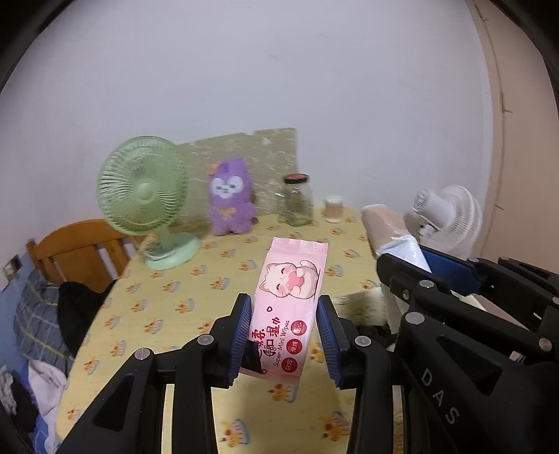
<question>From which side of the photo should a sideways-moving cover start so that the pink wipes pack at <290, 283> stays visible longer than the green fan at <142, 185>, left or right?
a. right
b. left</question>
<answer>b</answer>
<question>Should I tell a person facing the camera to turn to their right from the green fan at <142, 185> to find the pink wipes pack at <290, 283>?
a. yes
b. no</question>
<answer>b</answer>
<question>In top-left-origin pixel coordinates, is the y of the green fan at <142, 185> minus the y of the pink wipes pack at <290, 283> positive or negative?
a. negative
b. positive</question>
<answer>a</answer>
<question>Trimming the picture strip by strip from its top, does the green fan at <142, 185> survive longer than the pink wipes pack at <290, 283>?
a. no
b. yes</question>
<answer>a</answer>
